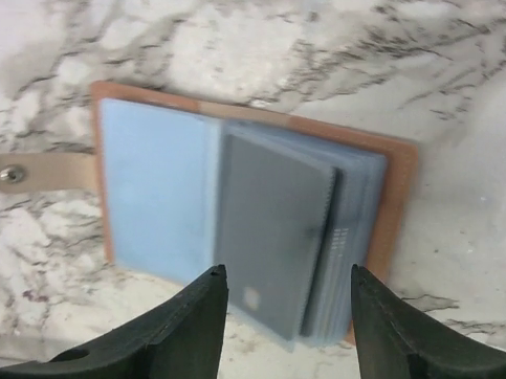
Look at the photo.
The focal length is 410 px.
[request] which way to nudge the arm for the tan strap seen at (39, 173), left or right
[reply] left
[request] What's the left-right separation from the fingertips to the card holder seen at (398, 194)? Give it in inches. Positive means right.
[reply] 1.8
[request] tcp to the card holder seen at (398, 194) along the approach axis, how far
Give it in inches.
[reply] 1.7
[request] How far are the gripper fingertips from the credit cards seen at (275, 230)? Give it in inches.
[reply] 1.4
